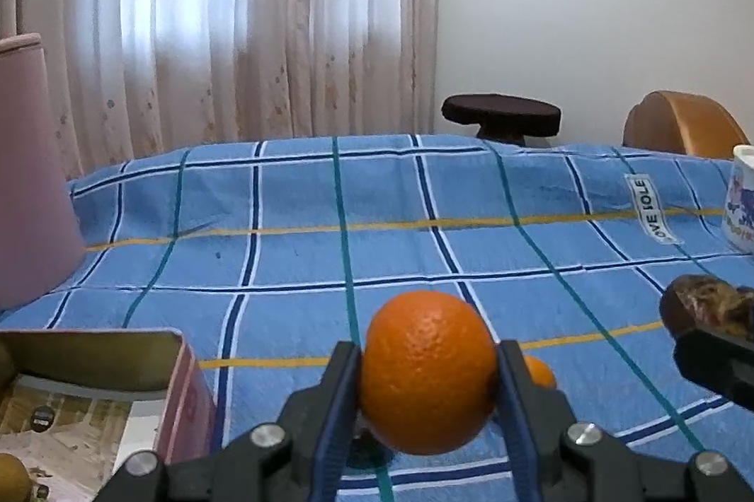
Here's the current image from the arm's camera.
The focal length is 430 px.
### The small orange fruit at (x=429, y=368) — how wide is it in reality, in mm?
34 mm

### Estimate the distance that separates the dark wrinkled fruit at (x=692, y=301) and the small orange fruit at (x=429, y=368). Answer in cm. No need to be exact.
9 cm

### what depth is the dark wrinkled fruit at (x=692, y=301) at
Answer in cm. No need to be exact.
12 cm

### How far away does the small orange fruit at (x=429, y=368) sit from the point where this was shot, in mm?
99 mm

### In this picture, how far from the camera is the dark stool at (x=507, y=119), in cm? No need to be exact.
197 cm

